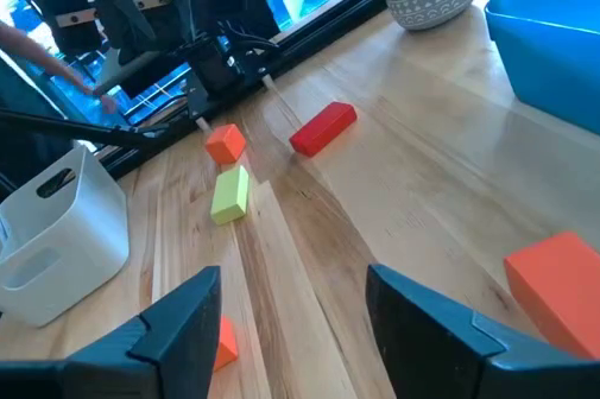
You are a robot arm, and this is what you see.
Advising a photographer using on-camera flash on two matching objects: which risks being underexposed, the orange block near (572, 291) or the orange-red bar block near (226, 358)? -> the orange-red bar block
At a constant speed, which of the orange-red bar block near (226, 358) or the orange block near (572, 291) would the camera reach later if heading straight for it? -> the orange-red bar block
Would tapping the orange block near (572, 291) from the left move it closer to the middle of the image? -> no
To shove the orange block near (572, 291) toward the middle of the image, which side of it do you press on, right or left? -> right
